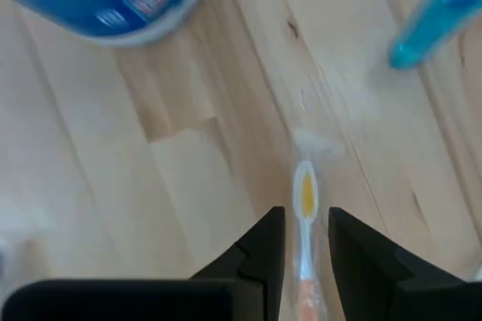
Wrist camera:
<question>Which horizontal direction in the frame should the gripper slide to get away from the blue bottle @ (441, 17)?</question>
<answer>left</answer>
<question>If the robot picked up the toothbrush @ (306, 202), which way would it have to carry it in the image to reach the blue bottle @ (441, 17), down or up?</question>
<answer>up</answer>
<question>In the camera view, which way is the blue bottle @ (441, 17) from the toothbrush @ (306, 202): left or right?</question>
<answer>right</answer>
